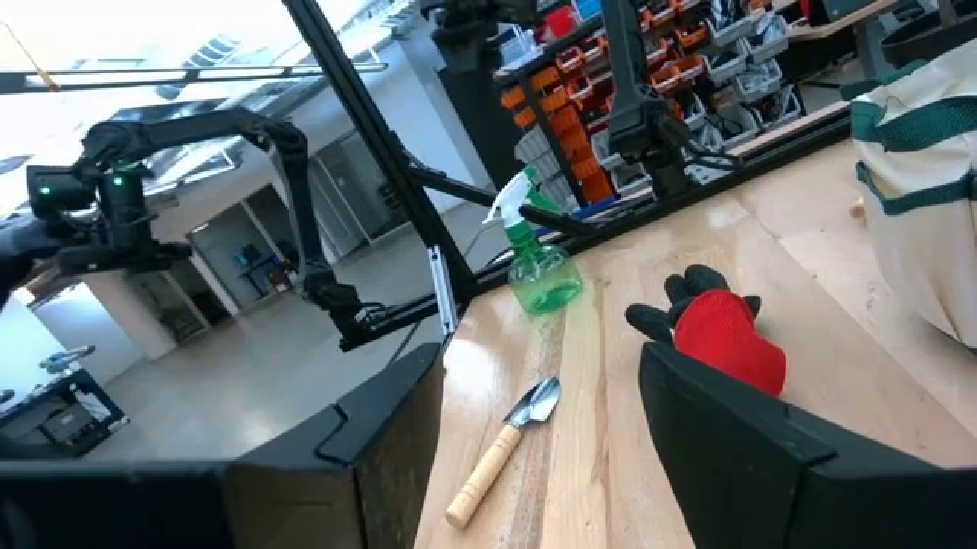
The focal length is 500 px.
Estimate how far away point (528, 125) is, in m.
2.81
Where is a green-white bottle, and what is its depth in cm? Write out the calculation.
Location: (544, 276)
Edges: (508, 184), (558, 307)
Span in pixels = sqrt((558 - 508)^2 + (307 - 184)^2) = 133 px
Real span: about 16.6 cm
Depth = focal length * real span / span in pixels = 500 * 16.6 / 133 = 62.4 cm
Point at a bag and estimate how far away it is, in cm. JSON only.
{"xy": [913, 116], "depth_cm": 24.4}
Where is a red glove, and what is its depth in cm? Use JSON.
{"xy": [710, 314], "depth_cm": 33.2}
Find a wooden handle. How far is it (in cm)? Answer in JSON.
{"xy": [466, 502], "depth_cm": 36.4}
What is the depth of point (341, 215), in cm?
488.0
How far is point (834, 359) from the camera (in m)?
0.33
